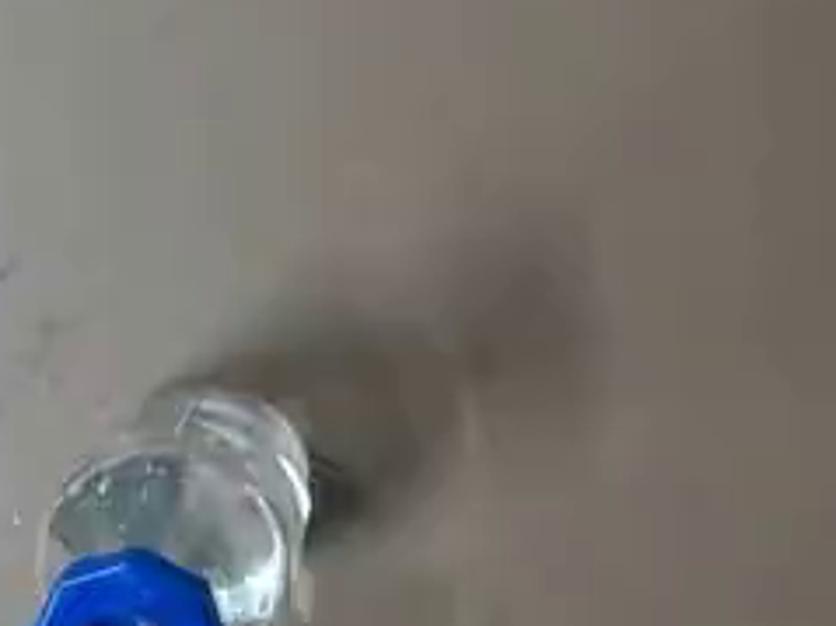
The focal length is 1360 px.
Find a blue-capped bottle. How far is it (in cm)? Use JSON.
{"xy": [173, 533], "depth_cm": 26.1}
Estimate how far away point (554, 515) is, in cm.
34.5
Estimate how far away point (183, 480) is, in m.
0.282
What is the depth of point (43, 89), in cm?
32.9
